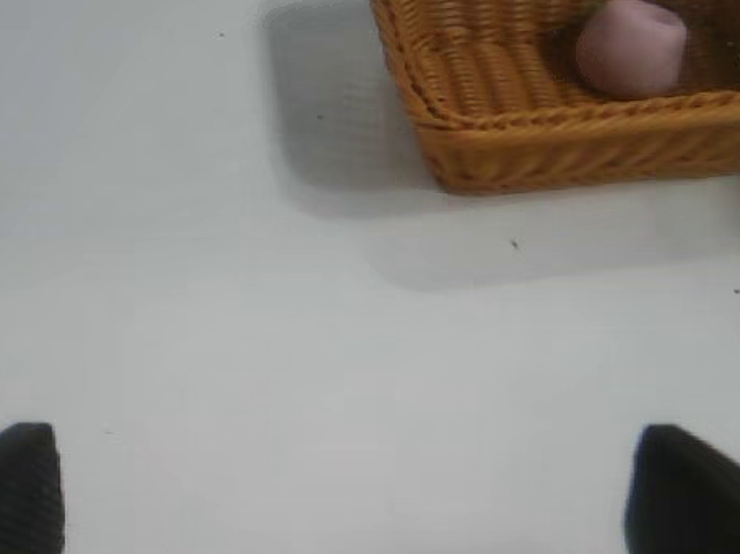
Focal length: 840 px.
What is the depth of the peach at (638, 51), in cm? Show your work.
Physical size ≈ 5.8 cm
Edges: (577, 40), (683, 59)
Size in pixels = √((683 - 577)² + (59 - 40)²) = 108 px
Distance from the camera = focal length × physical size / size in pixels = 840 × 5.8 / 108 = 45.1 cm
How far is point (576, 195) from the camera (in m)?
0.44
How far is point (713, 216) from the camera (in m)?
0.43
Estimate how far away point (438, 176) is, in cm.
42.9
